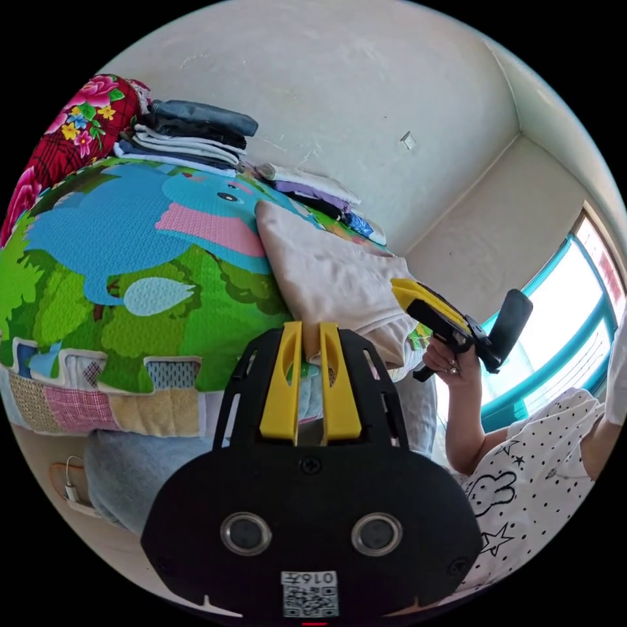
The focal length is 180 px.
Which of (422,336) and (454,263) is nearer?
(422,336)

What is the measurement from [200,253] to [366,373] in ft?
0.77

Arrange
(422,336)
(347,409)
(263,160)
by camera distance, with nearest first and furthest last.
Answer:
(347,409) → (422,336) → (263,160)

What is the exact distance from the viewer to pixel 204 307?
0.17m

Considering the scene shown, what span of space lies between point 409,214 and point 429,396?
161.2cm

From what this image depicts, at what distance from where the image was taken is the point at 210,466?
0.04m

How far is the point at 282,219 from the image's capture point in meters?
0.34

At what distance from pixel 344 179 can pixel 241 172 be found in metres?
0.80

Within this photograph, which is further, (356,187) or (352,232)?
(356,187)

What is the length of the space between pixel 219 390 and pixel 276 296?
0.14 metres

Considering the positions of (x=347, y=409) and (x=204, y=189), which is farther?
(x=204, y=189)

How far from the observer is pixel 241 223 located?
30.5 cm

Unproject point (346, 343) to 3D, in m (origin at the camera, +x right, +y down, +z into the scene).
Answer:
(0.017, 0.014, 0.100)

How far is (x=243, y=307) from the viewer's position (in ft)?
0.65

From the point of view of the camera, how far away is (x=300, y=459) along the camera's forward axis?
0.152ft

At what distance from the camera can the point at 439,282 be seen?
1.68 metres

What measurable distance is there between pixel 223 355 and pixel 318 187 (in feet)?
2.71

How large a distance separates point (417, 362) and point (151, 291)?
2.061 feet

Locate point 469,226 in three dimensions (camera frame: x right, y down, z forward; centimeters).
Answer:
(160.6, -95.8, 135.6)

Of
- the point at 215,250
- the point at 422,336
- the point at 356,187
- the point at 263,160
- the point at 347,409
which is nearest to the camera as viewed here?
the point at 347,409

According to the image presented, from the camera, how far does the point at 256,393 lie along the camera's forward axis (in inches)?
2.87

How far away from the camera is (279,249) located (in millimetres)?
278

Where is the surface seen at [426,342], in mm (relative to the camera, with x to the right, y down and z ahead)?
(317, 67, 466)
